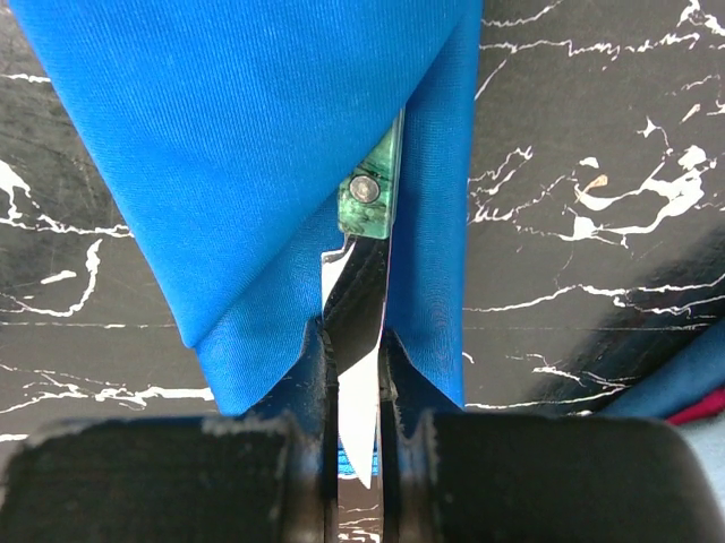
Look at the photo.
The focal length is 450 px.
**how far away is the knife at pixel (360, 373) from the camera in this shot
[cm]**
12.6cm

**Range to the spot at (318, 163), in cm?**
8.6cm

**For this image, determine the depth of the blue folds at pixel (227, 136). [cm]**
8.1cm

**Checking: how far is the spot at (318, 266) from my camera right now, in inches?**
4.5in

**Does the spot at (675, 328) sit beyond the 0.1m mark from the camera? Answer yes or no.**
yes

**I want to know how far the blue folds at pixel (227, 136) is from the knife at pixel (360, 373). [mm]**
73mm

